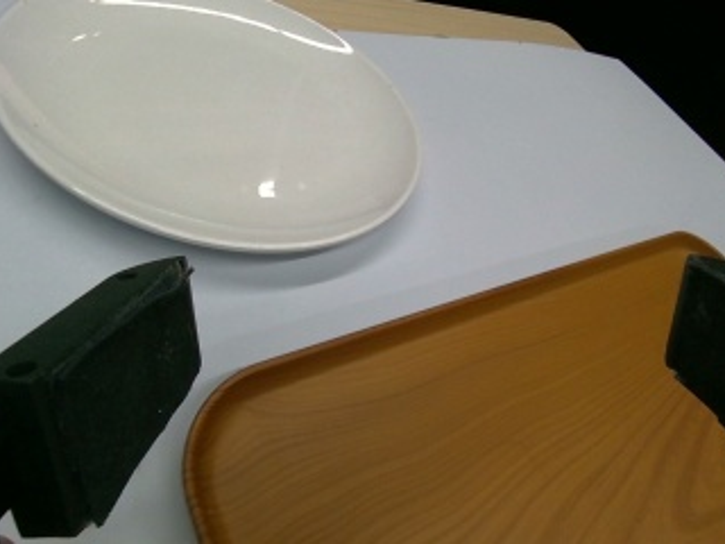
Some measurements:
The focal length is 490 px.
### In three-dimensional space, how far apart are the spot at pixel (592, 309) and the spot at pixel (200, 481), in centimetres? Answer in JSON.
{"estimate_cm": 21.7}

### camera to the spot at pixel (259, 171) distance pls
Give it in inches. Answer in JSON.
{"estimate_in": 9.5}

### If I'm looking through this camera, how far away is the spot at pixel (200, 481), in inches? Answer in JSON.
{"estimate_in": 6.0}

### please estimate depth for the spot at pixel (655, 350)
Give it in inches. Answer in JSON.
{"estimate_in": 10.5}

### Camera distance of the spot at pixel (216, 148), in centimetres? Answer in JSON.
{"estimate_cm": 24.2}

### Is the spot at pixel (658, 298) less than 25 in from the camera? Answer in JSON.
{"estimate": true}

